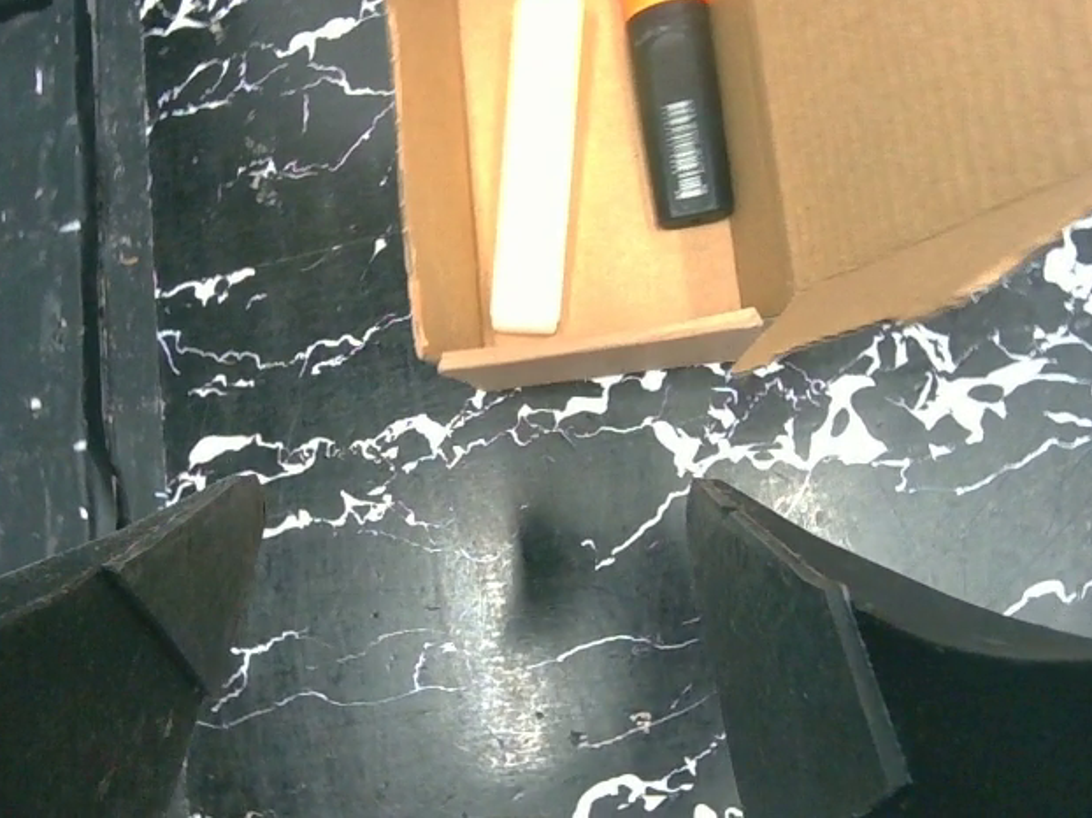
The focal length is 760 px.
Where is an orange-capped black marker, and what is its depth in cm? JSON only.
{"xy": [685, 79], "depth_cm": 24.7}
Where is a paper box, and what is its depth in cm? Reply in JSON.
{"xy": [954, 106], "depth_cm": 15.2}
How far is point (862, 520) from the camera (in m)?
0.230
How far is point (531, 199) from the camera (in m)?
0.253
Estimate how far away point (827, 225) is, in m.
0.185
